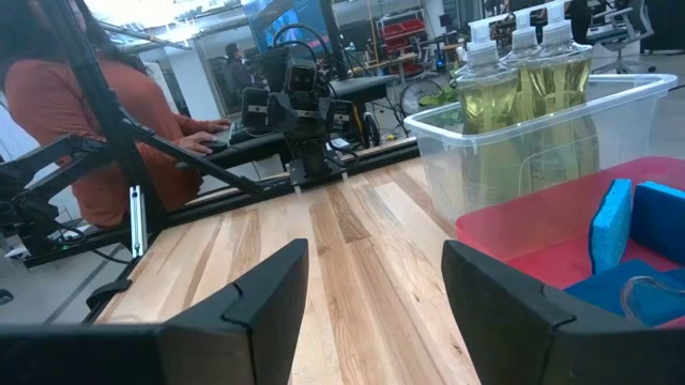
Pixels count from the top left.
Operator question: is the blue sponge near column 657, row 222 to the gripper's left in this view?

No

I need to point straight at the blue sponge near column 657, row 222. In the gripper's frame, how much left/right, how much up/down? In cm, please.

Move the gripper 30 cm right and 9 cm down.

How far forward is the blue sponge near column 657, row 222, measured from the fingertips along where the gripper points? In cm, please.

Around 21 cm forward.

